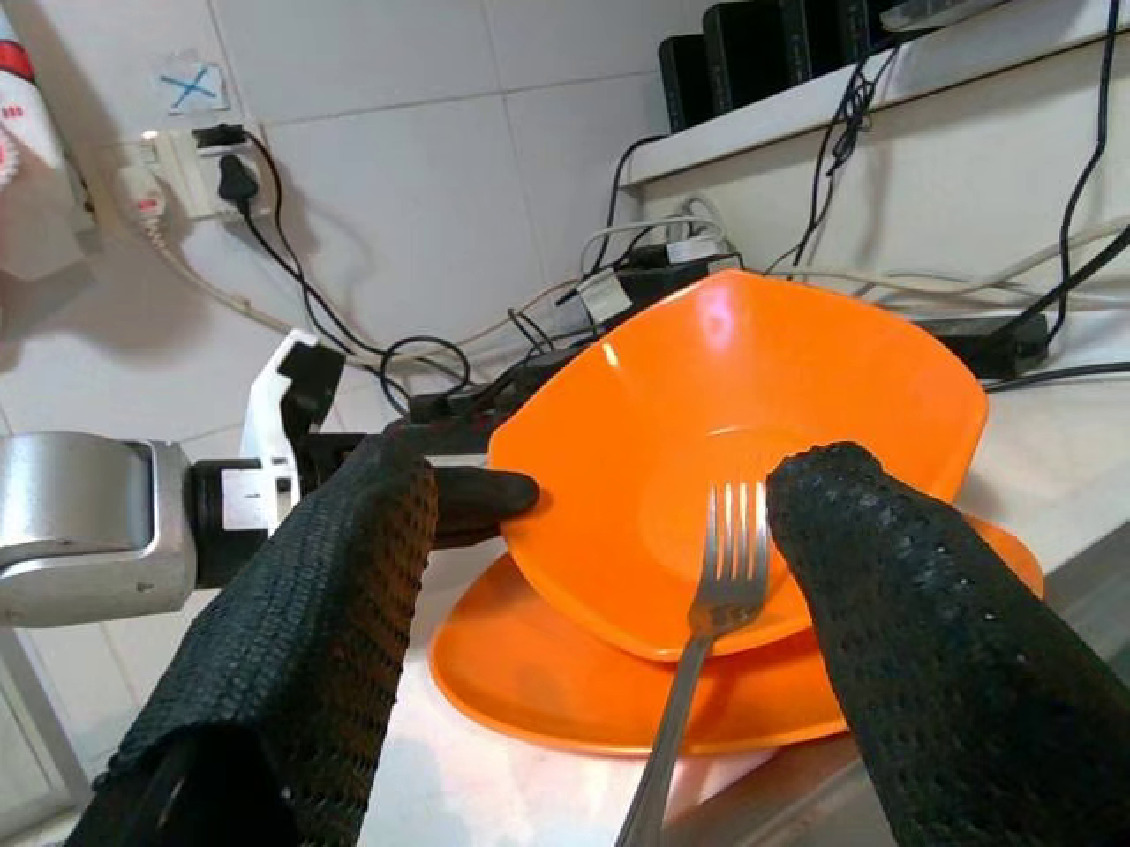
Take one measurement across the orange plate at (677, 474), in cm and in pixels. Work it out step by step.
Actual size ≈ 18.9 cm
Edge pixels: (519, 567), (923, 331)
Size in the image = √((923 - 519)² + (567 - 331)²) = 468 px
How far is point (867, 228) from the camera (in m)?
0.62
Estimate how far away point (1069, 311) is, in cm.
48.7
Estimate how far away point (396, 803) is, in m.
0.24
